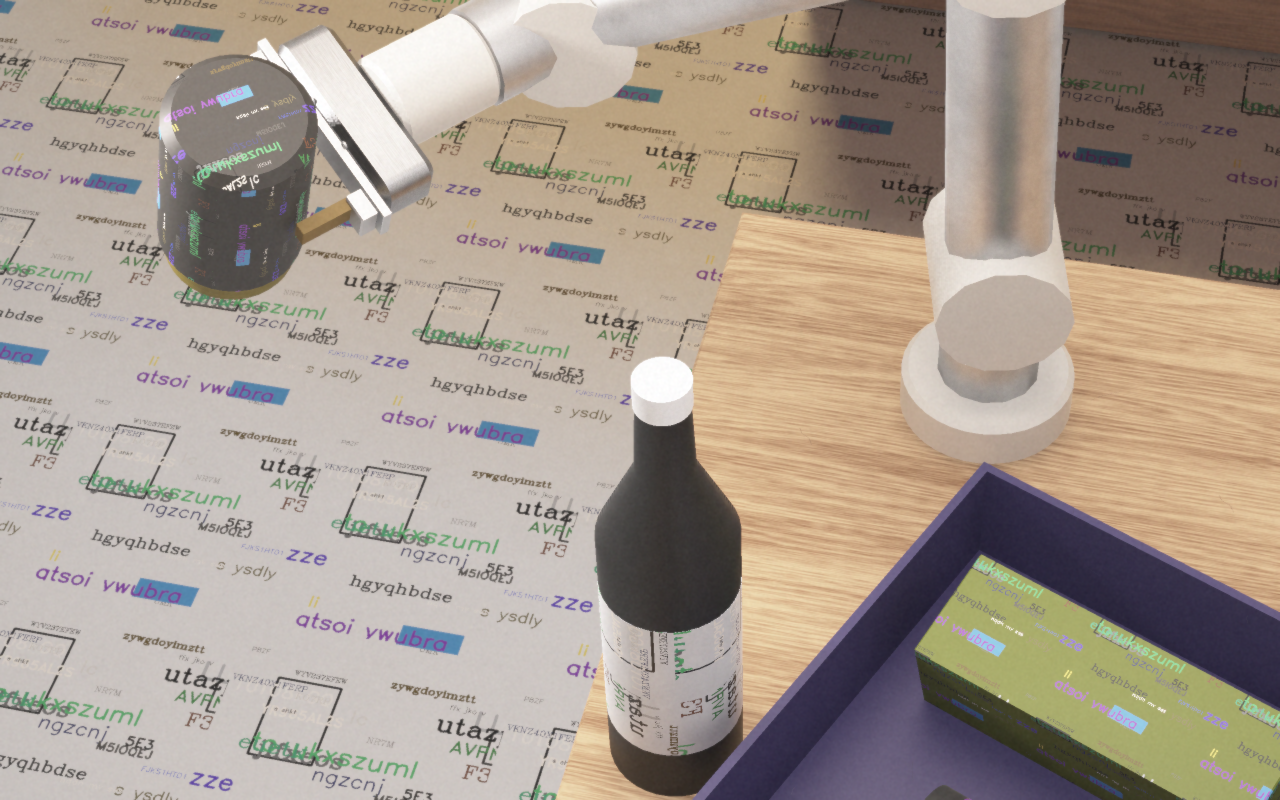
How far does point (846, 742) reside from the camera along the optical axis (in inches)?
57.70

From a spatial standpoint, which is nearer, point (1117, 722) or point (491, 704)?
point (1117, 722)

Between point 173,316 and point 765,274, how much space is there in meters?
1.306

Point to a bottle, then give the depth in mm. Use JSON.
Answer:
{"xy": [670, 598], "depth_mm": 1317}

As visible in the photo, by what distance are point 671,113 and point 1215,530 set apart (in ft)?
5.277

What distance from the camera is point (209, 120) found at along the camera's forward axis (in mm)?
1414

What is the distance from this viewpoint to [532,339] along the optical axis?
284.1 centimetres

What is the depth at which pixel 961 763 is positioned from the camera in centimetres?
145.3

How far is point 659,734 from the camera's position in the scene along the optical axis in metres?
1.406

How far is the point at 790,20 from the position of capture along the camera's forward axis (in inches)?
125.80

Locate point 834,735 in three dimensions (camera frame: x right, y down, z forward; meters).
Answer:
(0.110, 0.190, 1.469)

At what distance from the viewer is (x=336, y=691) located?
2528 millimetres

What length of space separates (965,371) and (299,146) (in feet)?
1.426

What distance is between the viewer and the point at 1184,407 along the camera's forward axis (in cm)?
163.2

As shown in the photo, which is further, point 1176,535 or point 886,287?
point 886,287

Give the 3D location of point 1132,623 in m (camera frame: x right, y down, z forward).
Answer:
(0.286, 0.130, 1.508)

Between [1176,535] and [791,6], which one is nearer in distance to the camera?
[791,6]

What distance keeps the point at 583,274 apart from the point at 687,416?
5.439 feet
